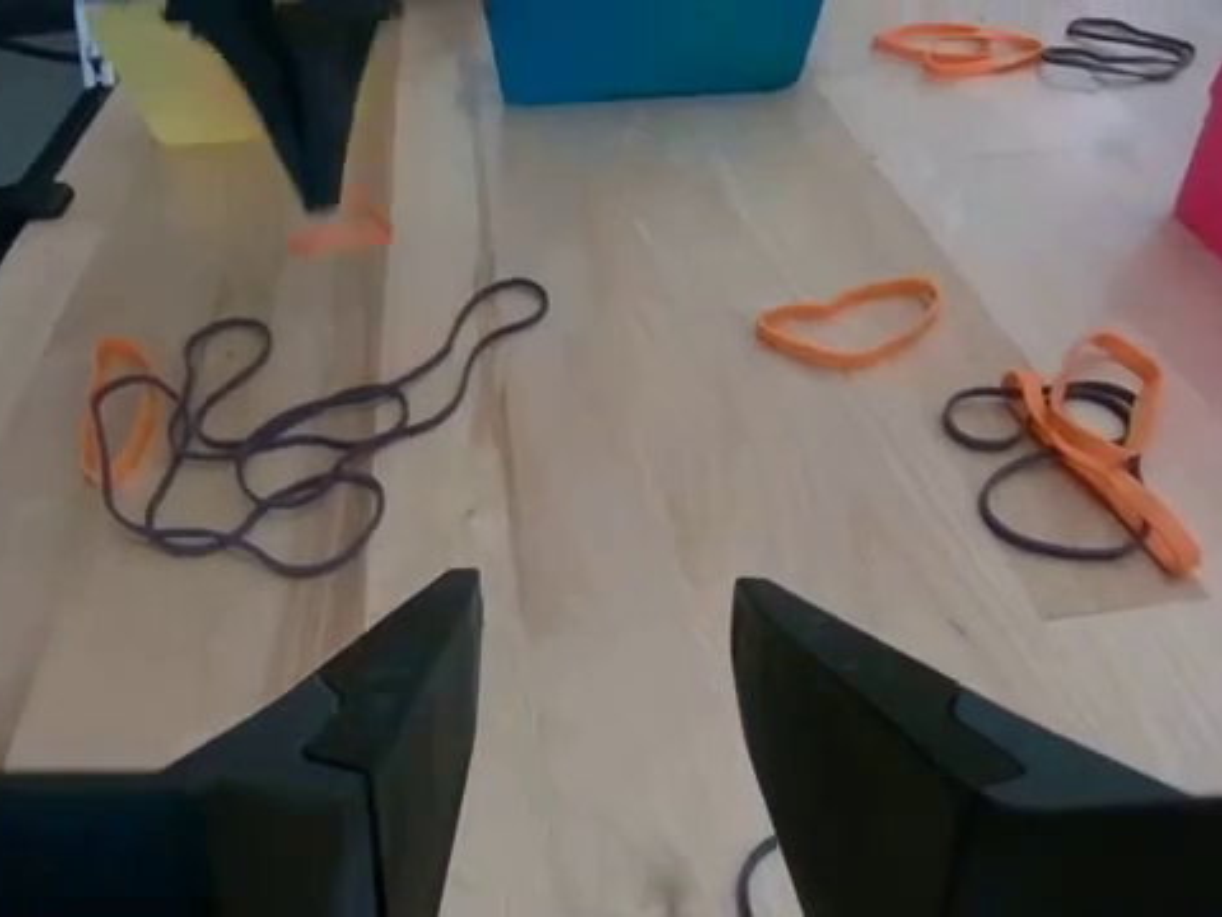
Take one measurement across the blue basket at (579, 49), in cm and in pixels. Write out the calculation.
Real span: about 16.5 cm
Edges: (495, 52), (805, 52)
Span in pixels = 805 - 495 = 310 px
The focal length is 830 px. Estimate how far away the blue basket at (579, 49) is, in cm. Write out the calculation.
Depth = focal length * real span / span in pixels = 830 * 16.5 / 310 = 44.2 cm
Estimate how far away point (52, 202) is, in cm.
40.7
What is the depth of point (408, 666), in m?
0.076
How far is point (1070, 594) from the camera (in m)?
0.225
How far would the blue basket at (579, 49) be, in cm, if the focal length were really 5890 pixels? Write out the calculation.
Depth = focal length * real span / span in pixels = 5890 * 16.5 / 310 = 313.5 cm
